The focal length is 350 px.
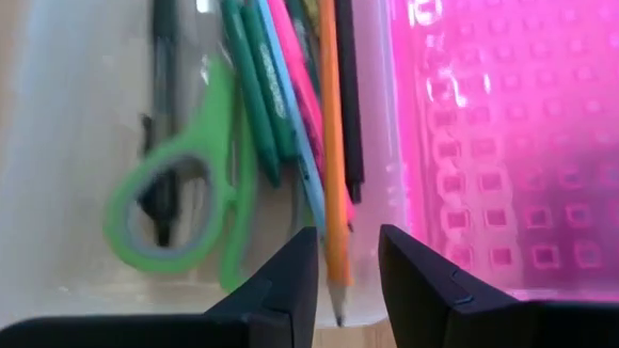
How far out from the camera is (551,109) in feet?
0.55

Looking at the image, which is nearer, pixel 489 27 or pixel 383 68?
pixel 383 68

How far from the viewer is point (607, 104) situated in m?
0.16

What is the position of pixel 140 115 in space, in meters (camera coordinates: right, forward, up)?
(-0.074, 0.151, 0.025)

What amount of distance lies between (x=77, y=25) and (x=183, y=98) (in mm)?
61

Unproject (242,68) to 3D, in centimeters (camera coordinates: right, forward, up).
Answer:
(-2.7, 14.3, 4.3)

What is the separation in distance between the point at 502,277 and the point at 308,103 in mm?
113

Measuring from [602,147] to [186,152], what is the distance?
184 millimetres

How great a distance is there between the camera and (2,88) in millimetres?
145

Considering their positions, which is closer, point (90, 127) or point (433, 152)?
point (90, 127)

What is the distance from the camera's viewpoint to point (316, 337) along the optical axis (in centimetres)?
13.8

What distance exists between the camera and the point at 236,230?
0.438 ft

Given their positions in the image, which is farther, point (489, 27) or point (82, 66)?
point (489, 27)

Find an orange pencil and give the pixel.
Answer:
(334,148)

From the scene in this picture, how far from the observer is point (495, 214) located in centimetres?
15.8

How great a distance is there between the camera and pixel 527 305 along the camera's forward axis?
1.56 inches

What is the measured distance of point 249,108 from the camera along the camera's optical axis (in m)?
0.14

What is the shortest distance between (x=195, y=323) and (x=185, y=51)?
0.499 feet
